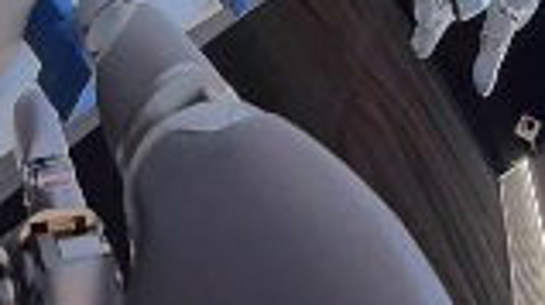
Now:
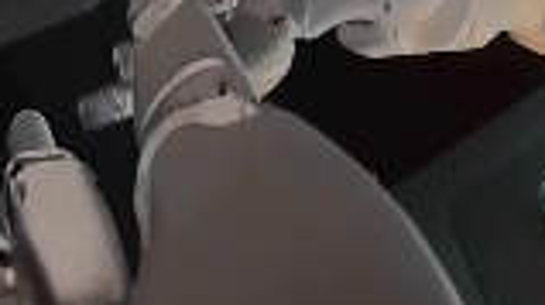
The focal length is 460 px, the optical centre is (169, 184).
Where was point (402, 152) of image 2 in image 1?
out of view
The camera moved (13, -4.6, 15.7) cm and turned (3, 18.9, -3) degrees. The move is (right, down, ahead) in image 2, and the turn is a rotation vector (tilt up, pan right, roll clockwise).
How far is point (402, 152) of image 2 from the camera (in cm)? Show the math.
Match in image 1: out of view, so can't triangulate
Depth by eye: about 295.0 cm
